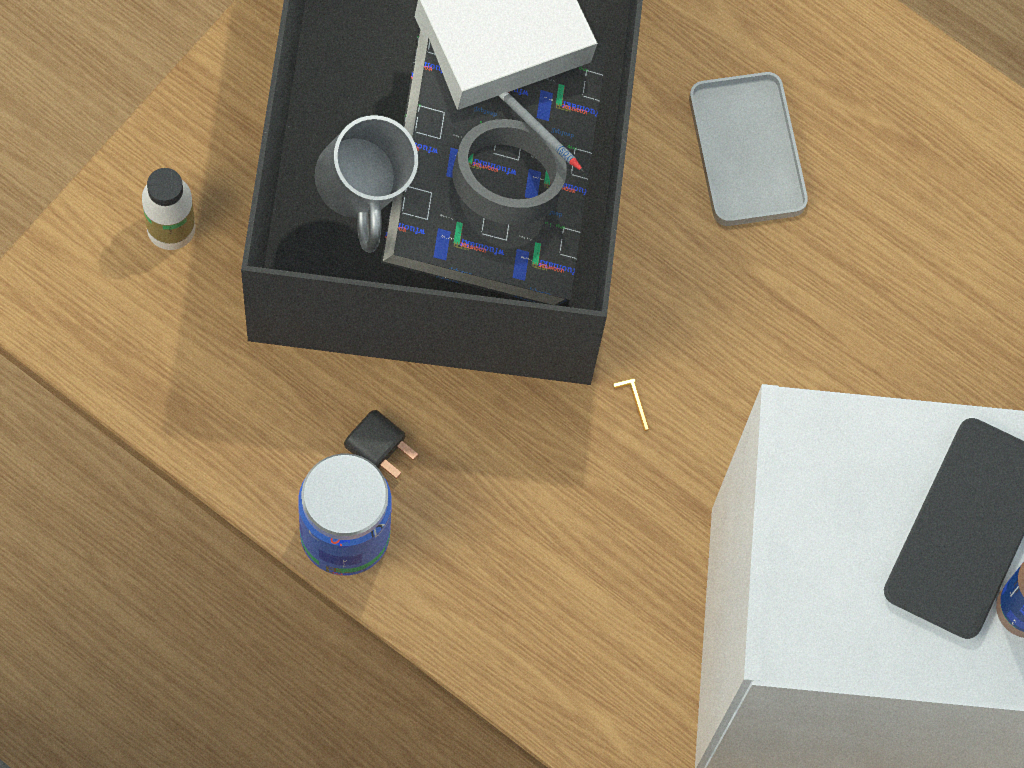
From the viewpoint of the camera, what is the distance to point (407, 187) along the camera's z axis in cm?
249.6

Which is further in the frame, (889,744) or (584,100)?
(584,100)

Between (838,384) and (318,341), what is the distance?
45.4cm

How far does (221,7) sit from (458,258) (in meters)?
0.979

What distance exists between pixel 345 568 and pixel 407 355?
0.201 meters

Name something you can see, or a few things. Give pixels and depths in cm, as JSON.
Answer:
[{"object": "jar", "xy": [344, 514], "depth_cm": 240.9}, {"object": "bottle", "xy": [168, 209], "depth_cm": 252.7}]

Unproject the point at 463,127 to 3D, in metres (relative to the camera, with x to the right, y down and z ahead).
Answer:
(-0.041, -0.218, 2.526)

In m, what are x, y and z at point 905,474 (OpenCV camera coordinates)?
(0.294, 0.068, 2.223)

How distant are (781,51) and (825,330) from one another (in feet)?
0.888

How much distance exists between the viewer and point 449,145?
8.260ft

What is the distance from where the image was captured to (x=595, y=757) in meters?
2.472

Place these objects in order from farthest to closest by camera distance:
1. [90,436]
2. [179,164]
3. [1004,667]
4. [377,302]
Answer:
[90,436], [179,164], [377,302], [1004,667]

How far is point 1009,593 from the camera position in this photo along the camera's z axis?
2.148 metres

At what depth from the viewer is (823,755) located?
236.2 cm

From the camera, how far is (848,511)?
7.254 feet

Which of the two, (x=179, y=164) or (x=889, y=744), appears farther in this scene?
(x=179, y=164)

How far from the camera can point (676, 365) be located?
2.590 meters

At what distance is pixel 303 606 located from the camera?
3156 mm
